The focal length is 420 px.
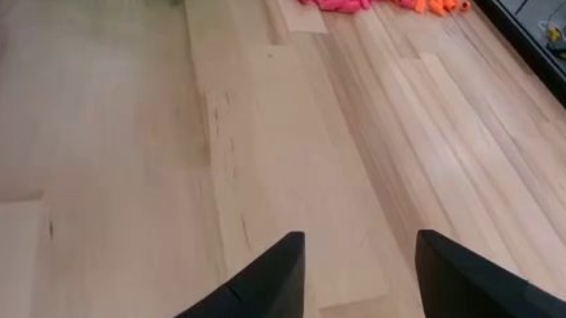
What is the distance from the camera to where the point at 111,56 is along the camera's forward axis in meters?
0.329

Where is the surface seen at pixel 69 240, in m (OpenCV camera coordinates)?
(-0.110, 0.043, 0.229)

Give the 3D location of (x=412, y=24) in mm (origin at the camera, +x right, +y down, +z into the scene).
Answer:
(149, -154, 474)

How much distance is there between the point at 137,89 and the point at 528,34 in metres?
0.446

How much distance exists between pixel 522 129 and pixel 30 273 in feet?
1.316

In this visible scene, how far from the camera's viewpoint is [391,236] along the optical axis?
27.2 centimetres

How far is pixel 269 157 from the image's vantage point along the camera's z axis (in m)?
0.296

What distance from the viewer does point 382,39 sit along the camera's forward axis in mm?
437

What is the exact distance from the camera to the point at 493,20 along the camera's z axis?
1.721 ft

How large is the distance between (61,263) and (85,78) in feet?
0.462

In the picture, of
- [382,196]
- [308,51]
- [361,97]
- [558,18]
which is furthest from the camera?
[558,18]

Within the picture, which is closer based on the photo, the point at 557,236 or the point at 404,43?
the point at 557,236

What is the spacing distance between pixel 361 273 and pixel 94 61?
24.0cm

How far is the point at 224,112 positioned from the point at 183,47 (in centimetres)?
7.9

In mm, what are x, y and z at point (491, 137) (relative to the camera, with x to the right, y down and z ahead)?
(189, -20, 368)

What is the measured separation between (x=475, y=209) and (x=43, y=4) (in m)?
0.368

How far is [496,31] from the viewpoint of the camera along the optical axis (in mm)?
512

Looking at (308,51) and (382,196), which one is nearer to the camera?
(382,196)

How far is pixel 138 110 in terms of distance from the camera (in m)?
0.299

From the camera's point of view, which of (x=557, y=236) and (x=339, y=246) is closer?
(x=339, y=246)

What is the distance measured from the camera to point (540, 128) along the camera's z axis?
1.299 ft

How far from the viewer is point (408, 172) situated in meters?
0.316

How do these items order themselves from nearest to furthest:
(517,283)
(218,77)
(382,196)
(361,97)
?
(517,283)
(382,196)
(218,77)
(361,97)
